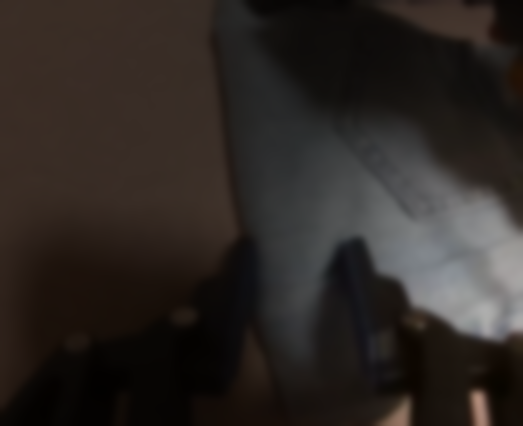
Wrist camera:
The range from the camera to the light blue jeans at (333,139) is 144 millimetres.
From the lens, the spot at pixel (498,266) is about 140 millimetres away.
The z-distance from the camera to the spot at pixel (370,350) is 79 millimetres.
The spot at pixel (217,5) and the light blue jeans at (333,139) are 97 millimetres apart.
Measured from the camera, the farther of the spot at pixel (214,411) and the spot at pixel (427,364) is the spot at pixel (214,411).
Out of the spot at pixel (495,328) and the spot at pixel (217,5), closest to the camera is the spot at pixel (495,328).
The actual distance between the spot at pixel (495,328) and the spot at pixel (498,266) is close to 30 millimetres.
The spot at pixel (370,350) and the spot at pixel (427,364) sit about 16 millimetres from each other.
